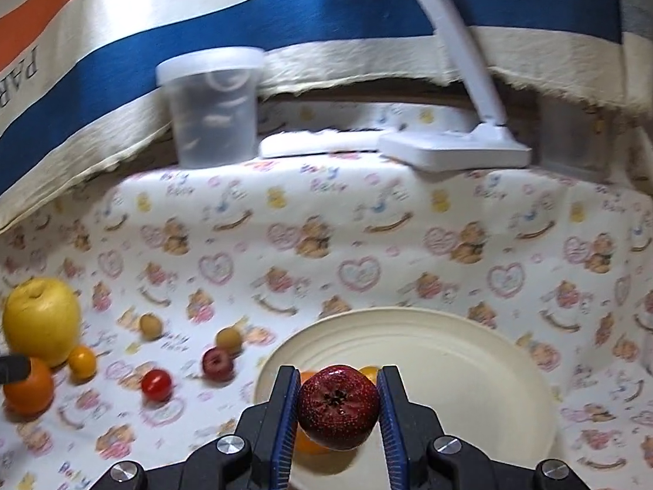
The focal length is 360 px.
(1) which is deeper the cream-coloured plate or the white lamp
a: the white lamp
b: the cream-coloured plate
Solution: a
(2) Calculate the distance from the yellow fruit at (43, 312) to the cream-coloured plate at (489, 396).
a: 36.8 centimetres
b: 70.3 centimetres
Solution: a
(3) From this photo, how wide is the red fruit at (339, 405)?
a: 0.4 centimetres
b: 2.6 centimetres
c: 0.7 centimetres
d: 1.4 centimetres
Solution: b
